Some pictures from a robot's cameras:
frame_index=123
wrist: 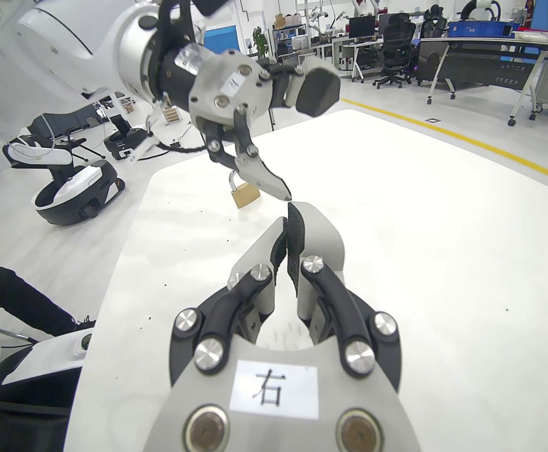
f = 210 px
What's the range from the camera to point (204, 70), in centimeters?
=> Around 16.1 centimeters
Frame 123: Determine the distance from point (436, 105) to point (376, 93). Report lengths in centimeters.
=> Around 123.0 centimeters
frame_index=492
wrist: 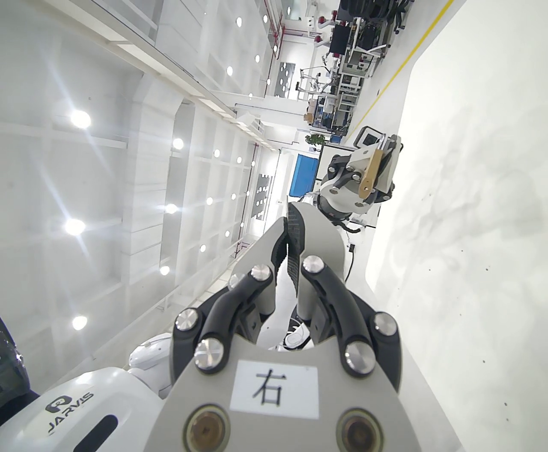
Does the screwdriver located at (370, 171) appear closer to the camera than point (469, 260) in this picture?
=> Yes
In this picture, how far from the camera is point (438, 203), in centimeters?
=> Around 31.9 centimeters
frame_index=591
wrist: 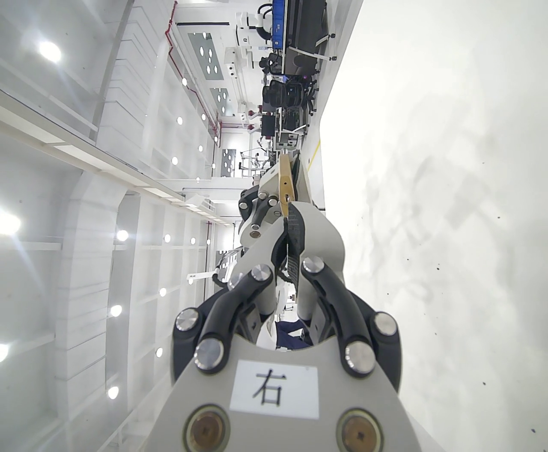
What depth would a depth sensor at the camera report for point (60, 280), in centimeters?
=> Around 286.9 centimeters
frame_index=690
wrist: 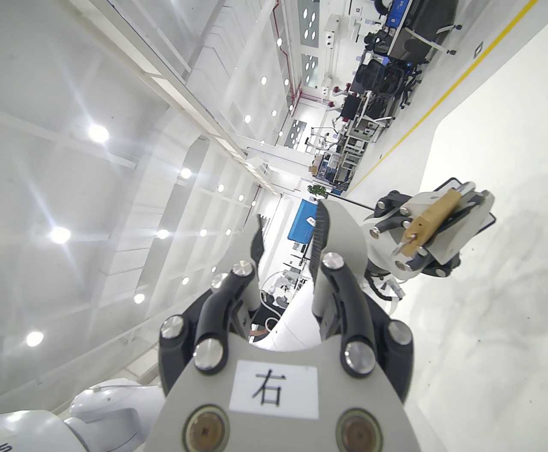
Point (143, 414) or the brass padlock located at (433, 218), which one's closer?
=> The brass padlock located at (433, 218)
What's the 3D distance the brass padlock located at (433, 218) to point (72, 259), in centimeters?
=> Around 449.2 centimeters
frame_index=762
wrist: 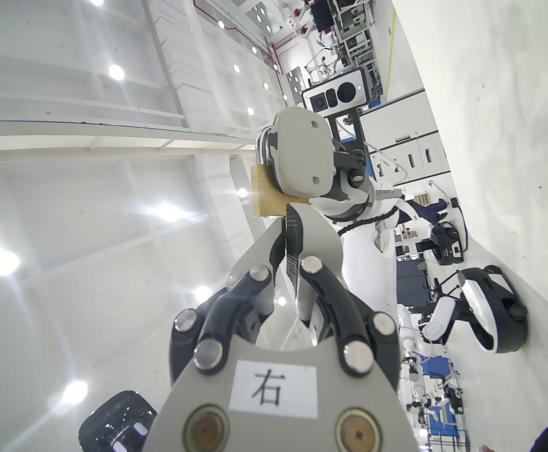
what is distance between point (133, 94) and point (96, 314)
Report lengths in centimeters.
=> Around 394.0 centimeters
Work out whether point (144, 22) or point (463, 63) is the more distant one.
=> Point (144, 22)
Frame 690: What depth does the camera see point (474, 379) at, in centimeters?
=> Around 21.7 centimeters
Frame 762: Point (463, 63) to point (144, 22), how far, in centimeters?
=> Around 611.0 centimeters
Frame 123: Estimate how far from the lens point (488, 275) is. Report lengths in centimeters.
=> Around 17.1 centimeters
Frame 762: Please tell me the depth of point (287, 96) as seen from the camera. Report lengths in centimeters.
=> Around 684.8 centimeters
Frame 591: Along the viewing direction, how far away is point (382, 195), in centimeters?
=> Around 28.4 centimeters
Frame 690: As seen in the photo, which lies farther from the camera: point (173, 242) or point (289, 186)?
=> Point (289, 186)
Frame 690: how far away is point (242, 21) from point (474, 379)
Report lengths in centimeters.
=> Around 591.6 centimeters
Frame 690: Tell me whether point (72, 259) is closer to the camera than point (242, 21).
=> Yes
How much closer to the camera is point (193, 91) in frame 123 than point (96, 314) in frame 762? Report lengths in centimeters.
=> 283.7 centimeters
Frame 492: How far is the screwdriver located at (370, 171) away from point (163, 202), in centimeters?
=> Around 478.6 centimeters
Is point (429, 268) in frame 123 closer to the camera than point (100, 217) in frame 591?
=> Yes
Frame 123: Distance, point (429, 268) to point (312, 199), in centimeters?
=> Around 16.8 centimeters
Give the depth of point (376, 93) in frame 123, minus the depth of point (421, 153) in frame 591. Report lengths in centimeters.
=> 329.7 centimeters
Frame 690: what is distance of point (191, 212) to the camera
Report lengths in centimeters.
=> Around 498.9 centimeters
